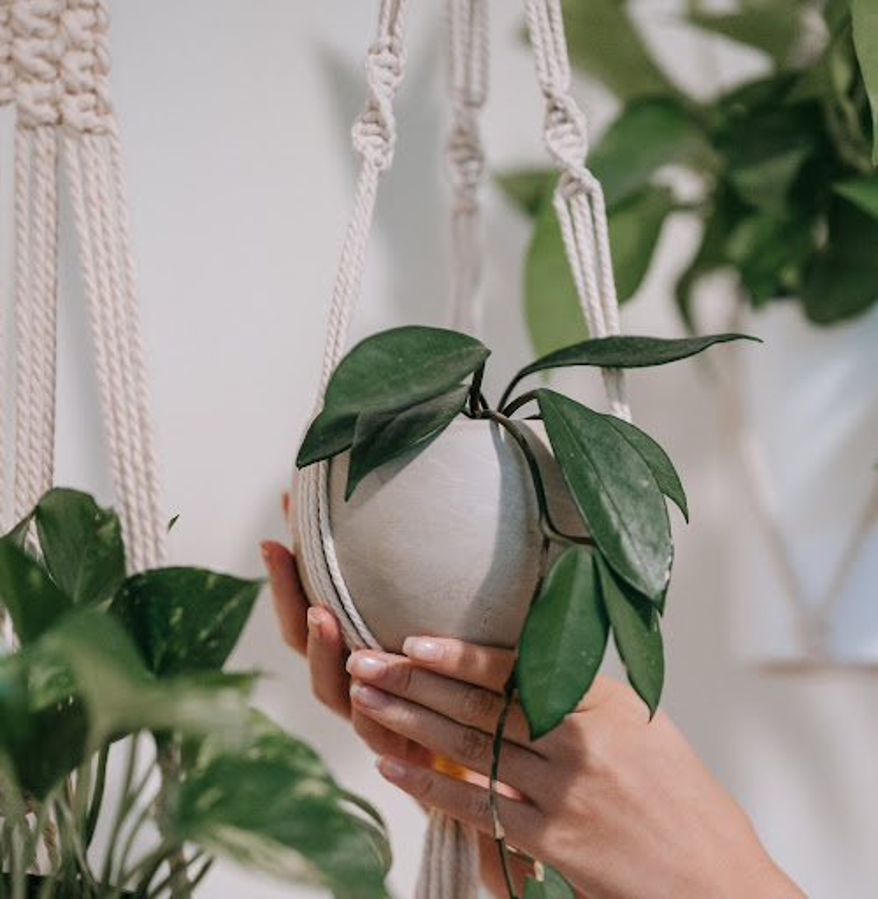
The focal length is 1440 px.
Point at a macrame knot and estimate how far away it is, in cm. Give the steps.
Position in the image: (380, 102)
Opposite edges: (373, 164), (388, 37)
Size in pixels = √((388 − 373)² + (164 − 37)²) = 128 px
Actual size ≈ 4.7 cm
Depth = focal length × actual size / size in pixels = 1440 × 4.7 / 128 = 52.9 cm
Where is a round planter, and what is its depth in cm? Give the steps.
Position in the image: (446, 534)
Opposite edges: (309, 594), (555, 464)
Size in pixels = √((555 − 309)² + (594 − 464)²) = 278 px
Actual size ≈ 9.5 cm
Depth = focal length × actual size / size in pixels = 1440 × 9.5 / 278 = 49.2 cm
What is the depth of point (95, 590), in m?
0.457
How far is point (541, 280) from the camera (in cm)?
70.0
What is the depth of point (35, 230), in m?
0.525
